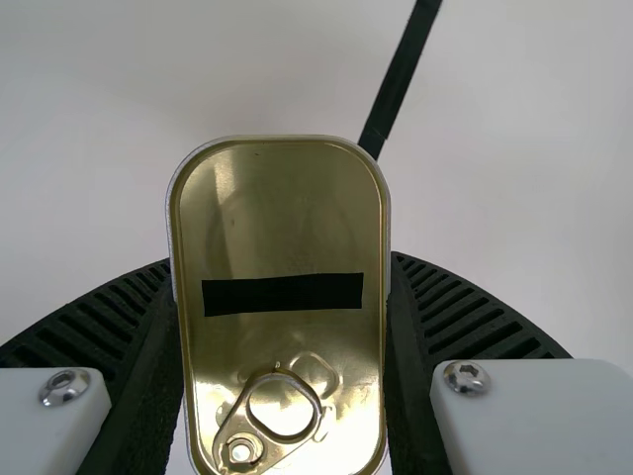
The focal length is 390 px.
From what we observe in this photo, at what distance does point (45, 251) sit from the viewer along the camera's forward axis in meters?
0.243

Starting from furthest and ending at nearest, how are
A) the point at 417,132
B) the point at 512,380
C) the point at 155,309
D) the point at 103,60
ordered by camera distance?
the point at 417,132
the point at 103,60
the point at 155,309
the point at 512,380

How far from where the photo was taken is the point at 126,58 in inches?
9.76

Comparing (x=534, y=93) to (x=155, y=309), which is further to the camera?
(x=534, y=93)

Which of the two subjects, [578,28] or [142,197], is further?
[578,28]

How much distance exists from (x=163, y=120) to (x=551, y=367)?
25.5 centimetres

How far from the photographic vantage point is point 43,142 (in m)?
0.241

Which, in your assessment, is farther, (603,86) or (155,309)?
(603,86)

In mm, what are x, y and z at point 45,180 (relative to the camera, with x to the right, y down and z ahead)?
(-171, -36, 242)

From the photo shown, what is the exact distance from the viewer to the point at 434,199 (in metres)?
0.290

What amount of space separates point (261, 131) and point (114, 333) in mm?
205

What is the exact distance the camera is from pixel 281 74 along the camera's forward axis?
26.6 cm

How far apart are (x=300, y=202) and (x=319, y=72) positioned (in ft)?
0.668

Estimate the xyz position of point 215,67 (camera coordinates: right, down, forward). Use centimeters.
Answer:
(-6.8, -11.3, 25.8)

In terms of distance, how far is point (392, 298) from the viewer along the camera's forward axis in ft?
0.317

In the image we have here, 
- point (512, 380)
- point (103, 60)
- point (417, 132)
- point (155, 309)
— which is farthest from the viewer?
point (417, 132)

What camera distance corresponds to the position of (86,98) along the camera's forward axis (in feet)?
0.802

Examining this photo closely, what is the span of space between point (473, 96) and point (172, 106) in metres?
0.218

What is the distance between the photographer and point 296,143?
0.312 feet

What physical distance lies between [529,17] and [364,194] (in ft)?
0.981

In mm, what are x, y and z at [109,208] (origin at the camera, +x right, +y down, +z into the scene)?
(-134, -19, 249)

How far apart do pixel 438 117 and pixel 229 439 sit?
10.29 inches

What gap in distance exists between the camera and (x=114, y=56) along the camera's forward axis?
0.809ft
